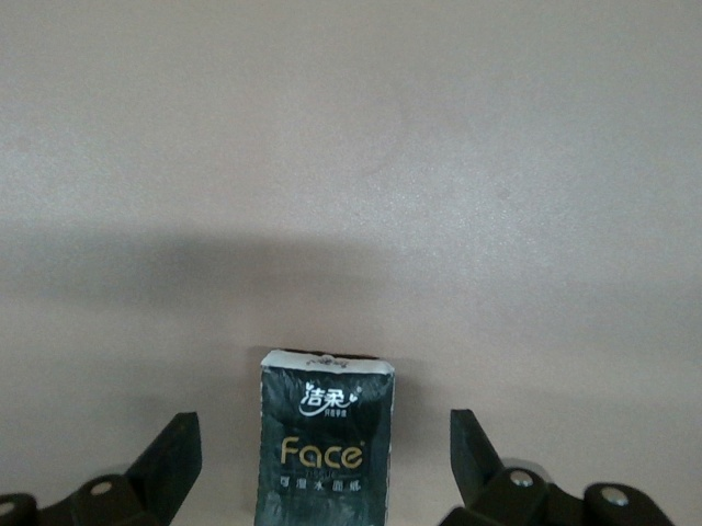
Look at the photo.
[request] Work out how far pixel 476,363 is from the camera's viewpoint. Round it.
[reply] About 0.19 meters
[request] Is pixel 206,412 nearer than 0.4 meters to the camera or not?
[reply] Yep
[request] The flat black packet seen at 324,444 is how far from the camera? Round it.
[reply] About 0.16 meters
